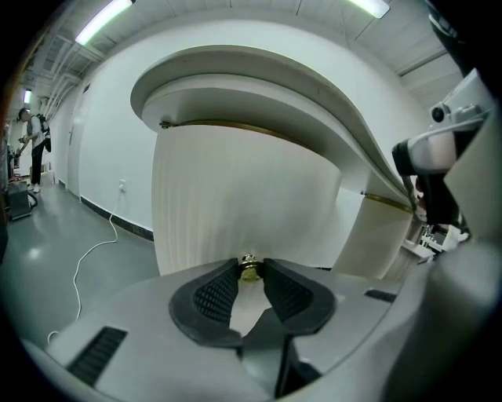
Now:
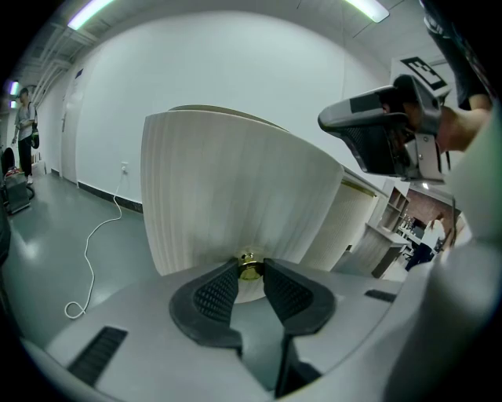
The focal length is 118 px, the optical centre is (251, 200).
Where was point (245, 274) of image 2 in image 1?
on the gripper
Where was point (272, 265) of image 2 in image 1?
on the gripper
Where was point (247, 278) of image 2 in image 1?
on the gripper
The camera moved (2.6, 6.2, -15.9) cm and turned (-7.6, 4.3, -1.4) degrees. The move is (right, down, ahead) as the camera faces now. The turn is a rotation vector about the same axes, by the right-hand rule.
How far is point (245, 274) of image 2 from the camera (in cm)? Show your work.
Same point in image 1: it moves with the camera, so can't triangulate
Estimated depth ≈ 10.0 cm
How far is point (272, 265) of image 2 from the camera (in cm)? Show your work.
Same point in image 1: it moves with the camera, so can't triangulate
Estimated depth ≈ 9.4 cm
